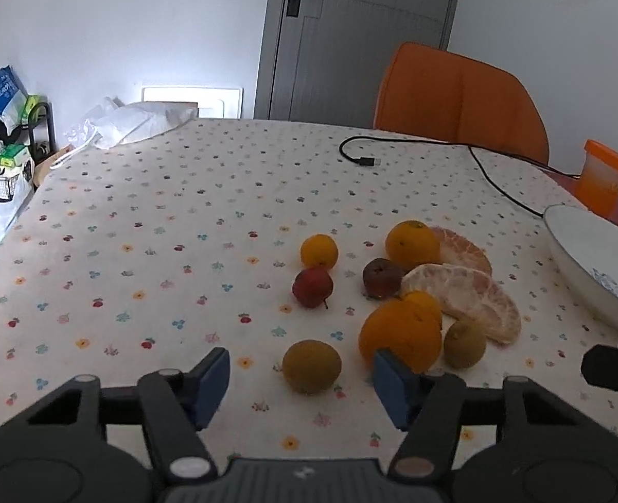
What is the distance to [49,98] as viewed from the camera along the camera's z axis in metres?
1.392

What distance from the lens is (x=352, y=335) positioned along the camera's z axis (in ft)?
0.704

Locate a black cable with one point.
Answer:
(417, 141)

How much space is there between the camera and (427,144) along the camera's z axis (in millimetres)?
574

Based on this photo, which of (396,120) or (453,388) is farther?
(396,120)

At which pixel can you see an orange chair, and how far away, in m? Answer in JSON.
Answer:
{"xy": [457, 101], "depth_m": 0.795}

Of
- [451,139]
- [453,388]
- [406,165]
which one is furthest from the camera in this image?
[451,139]

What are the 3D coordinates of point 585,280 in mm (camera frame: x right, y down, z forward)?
(223, 21, 249)

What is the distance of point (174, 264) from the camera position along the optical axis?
0.241 m

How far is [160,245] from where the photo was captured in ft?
0.835

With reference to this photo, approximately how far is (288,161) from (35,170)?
148.6 cm

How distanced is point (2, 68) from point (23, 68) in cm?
13.8

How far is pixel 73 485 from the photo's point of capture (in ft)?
0.150

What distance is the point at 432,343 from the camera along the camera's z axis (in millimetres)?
180

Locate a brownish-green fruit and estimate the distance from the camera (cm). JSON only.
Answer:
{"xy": [312, 365], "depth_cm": 17.1}

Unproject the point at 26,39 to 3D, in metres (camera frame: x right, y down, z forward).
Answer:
(-1.285, -0.987, 1.193)

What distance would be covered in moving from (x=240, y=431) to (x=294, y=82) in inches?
66.64

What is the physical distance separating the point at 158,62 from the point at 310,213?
1532 millimetres

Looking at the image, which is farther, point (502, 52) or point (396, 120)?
point (502, 52)

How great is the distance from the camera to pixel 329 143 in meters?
0.485

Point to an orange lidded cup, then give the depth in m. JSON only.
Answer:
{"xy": [605, 178], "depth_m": 0.461}
